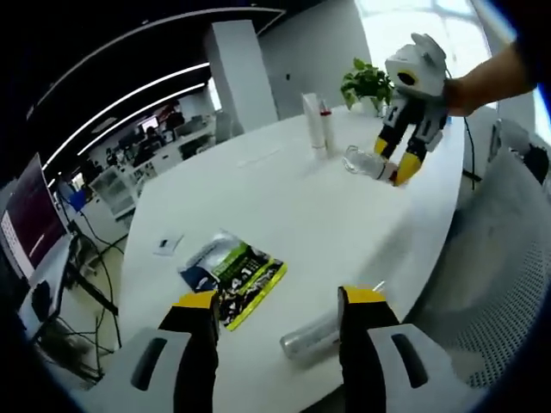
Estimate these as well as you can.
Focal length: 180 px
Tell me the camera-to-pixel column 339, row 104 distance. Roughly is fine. 2.4m.
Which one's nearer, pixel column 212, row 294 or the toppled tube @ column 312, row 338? Pixel column 212, row 294.
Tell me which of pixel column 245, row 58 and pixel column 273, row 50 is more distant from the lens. Pixel column 273, row 50.
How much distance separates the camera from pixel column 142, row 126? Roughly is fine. 3.4m.
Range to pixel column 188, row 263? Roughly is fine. 0.3m.
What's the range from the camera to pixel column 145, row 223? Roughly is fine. 0.5m.
